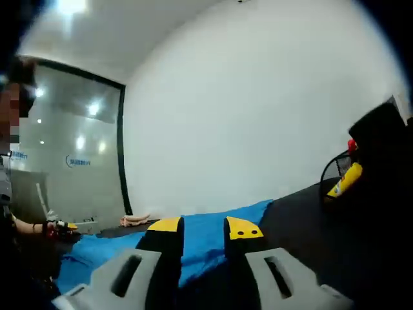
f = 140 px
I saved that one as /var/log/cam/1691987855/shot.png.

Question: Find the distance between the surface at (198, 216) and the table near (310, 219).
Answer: 0.504 meters.

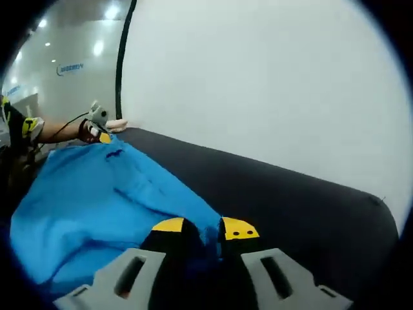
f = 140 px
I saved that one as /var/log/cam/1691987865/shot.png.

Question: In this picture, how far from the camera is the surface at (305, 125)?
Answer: 0.201 meters.

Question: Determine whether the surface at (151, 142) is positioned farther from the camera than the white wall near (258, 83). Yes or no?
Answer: Yes.

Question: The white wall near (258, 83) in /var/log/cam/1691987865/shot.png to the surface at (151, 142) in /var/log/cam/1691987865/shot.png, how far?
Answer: 0.356 meters.

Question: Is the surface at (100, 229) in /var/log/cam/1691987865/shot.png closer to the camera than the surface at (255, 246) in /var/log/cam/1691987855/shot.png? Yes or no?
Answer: No.

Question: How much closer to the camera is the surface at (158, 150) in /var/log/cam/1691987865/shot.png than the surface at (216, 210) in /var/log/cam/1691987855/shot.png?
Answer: 0.282 meters.

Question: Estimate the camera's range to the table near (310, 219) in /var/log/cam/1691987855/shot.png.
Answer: 0.190 meters.

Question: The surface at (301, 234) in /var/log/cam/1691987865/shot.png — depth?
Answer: 0.097 meters.

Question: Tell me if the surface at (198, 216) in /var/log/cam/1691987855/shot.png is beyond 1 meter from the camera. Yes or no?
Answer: No.

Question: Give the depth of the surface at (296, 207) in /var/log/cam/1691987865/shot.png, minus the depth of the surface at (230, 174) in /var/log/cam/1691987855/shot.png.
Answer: -0.470 meters.

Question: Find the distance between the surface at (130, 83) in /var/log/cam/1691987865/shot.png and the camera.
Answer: 0.678 meters.

